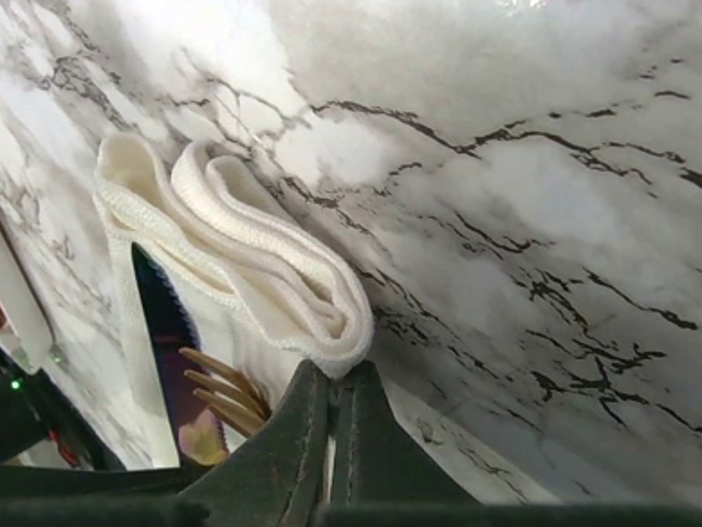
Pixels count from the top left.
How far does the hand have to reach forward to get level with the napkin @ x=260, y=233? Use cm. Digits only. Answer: 2
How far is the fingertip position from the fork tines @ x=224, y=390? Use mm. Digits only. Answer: 51
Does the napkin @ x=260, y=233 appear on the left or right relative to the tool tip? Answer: left
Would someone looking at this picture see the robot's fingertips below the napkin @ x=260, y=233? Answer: yes
